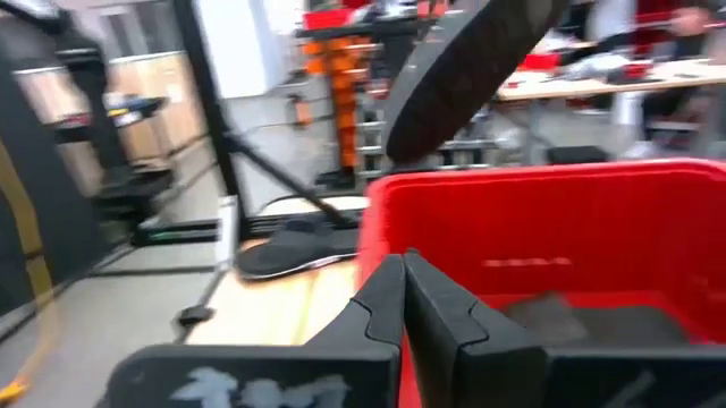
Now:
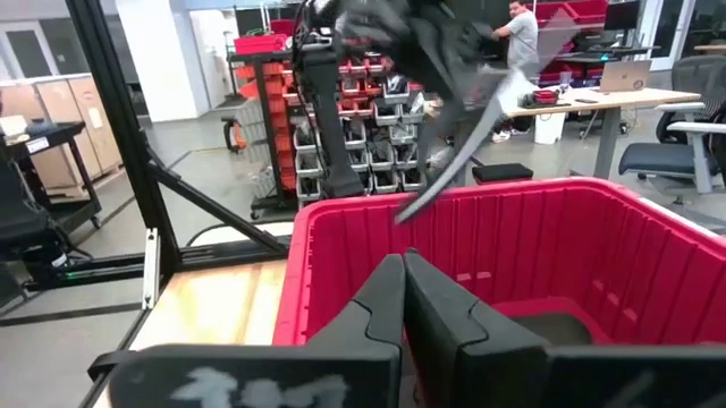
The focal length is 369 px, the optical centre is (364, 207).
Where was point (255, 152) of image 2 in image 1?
[319, 128]
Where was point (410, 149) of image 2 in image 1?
[474, 128]
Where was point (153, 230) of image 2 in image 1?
[226, 199]
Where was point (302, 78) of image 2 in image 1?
[374, 52]
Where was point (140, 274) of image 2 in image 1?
[217, 239]
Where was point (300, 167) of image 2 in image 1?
[363, 143]
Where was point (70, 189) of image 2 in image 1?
[156, 159]
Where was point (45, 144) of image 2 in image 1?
[137, 117]
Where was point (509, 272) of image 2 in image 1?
[590, 260]
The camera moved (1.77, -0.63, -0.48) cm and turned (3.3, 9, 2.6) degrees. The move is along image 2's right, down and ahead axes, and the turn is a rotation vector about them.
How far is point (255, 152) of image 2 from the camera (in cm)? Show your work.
Match in image 1: (319, 128)
Lens distortion: small
With the camera's turn undone = (319, 128) rotated by (-3.3, -9, -2.6) degrees = (256, 151)
Parallax in x = 256 - 255 = 1 px, too small to triangulate
Depth by eye ≈ 297.8 cm
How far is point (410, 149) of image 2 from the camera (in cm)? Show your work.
Match in image 1: (474, 128)
Lens distortion: small
With the camera's turn undone = (474, 128) rotated by (-3.3, -9, -2.6) degrees = (409, 149)
Parallax in x = 409 - 410 = -1 px, too small to triangulate
Depth by eye ≈ 249.3 cm
